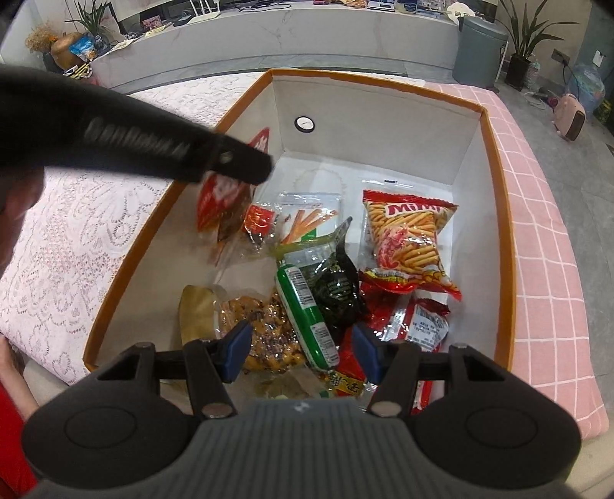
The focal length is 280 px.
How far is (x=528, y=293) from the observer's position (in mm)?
229

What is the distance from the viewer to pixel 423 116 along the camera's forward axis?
0.766 feet

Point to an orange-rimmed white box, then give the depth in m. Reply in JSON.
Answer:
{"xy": [384, 83], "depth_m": 0.219}

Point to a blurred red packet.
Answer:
(215, 196)

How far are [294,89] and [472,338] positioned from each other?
0.882 feet

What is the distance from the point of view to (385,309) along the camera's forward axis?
0.21 metres

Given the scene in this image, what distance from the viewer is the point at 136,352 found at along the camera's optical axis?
0.08 metres

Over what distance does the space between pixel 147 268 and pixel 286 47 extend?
1.68 meters

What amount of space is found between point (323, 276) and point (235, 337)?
0.420 feet

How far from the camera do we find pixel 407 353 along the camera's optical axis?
0.282 ft

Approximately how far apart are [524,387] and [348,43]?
1719mm

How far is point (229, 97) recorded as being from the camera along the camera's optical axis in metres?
0.43

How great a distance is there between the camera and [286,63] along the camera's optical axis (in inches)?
51.43

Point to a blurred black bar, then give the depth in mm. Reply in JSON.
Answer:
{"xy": [246, 165], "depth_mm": 119}

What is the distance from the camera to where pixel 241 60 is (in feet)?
4.58

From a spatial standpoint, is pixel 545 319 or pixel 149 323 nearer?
pixel 149 323

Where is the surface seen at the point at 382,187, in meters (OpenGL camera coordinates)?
(0.089, 0.078, -0.300)

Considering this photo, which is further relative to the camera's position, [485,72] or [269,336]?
[485,72]

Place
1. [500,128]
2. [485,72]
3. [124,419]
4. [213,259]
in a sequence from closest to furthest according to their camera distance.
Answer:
1. [124,419]
2. [213,259]
3. [500,128]
4. [485,72]

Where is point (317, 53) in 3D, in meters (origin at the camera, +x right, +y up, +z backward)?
(0.089, 1.171, -1.336)

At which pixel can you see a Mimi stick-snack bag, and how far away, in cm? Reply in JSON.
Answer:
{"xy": [411, 238], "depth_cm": 19.5}

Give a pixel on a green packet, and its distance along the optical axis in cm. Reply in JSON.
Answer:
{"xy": [307, 326], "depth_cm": 19.7}
